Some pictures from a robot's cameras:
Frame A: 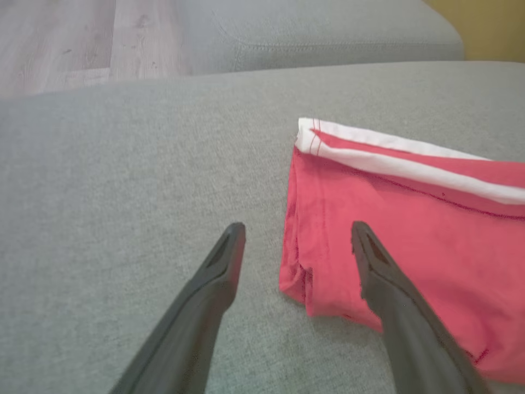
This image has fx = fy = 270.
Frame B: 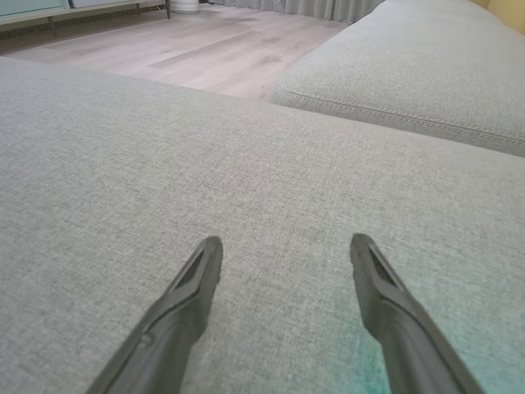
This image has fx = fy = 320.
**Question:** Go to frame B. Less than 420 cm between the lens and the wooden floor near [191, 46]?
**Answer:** yes

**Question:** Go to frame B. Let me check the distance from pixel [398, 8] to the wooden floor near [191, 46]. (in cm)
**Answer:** It comes to 134.8 cm.

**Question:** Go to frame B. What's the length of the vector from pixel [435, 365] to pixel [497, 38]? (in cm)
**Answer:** Looks like 94.5 cm.

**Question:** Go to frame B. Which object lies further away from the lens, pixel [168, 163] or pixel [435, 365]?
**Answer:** My answer is pixel [168, 163].

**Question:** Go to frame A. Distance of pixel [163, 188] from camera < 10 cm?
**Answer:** no

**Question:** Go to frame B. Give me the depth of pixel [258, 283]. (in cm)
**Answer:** Maybe 11.2 cm.

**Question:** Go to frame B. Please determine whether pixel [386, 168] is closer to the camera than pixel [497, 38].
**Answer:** yes

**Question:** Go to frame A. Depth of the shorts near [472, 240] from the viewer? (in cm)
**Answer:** That's 15.7 cm.

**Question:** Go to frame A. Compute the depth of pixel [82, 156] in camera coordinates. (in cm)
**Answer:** Looks like 20.9 cm.

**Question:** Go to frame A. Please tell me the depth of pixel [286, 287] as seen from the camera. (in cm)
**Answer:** The camera is 14.4 cm from pixel [286, 287].

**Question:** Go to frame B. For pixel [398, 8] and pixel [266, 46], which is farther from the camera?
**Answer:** pixel [266, 46]

